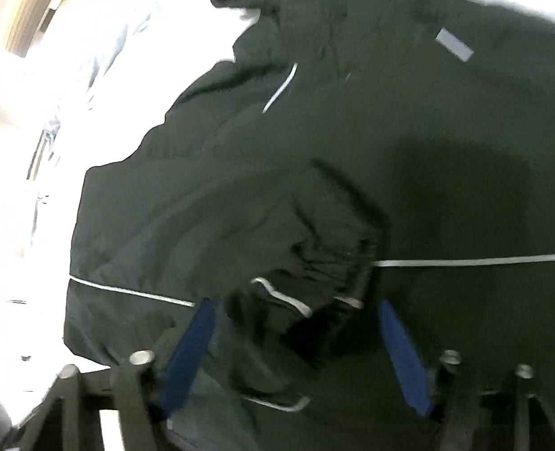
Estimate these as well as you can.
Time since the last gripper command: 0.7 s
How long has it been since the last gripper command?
0.7 s
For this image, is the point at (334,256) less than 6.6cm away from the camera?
no
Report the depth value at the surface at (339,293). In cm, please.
approximately 12.8cm
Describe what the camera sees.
A dark piece of clothing or cloth with thin pale stripes lies on a bright white surface, with part of it bunched up near the middle. Two gripper fingers with blue parts reach in from the bottom edge.
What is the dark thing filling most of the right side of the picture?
Dark fabric, probably a garment
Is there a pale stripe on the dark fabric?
Yes, there is.
